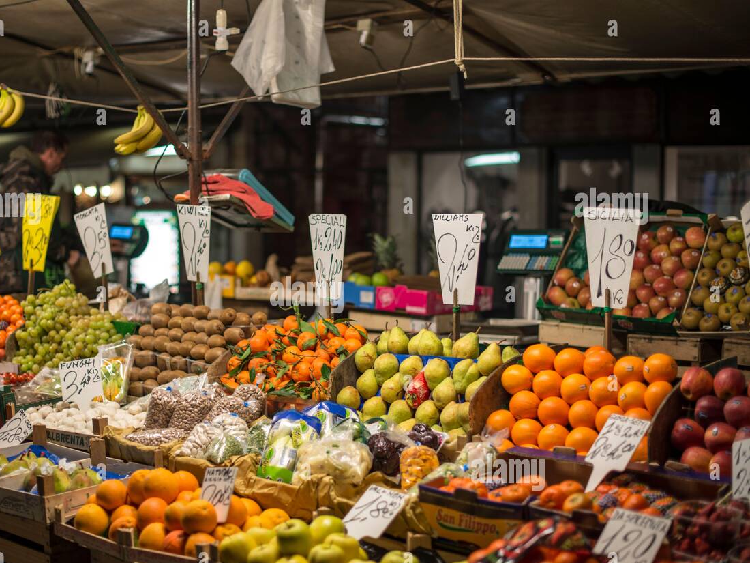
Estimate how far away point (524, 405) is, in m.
3.299
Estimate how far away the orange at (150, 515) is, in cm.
290.2
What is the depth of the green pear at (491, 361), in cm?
354.7
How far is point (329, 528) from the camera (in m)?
2.562
